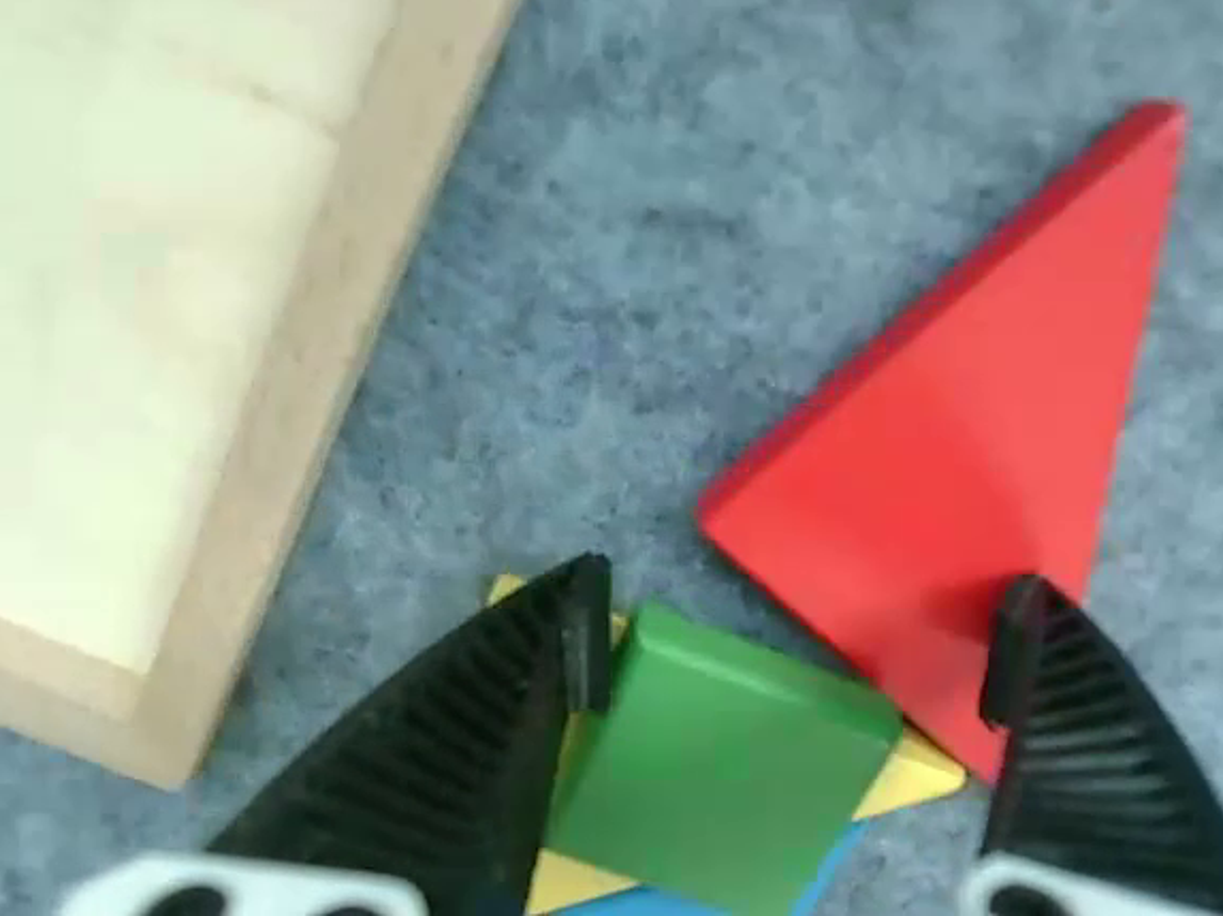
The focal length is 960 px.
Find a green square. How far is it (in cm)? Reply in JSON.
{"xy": [728, 761], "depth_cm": 11.8}
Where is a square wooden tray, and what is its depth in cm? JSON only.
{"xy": [141, 718], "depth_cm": 12.6}
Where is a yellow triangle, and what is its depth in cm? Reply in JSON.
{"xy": [918, 771], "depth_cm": 12.5}
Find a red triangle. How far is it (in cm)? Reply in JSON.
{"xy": [942, 468], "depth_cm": 10.9}
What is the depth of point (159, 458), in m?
0.120
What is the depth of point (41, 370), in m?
0.116
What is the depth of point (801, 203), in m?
0.107
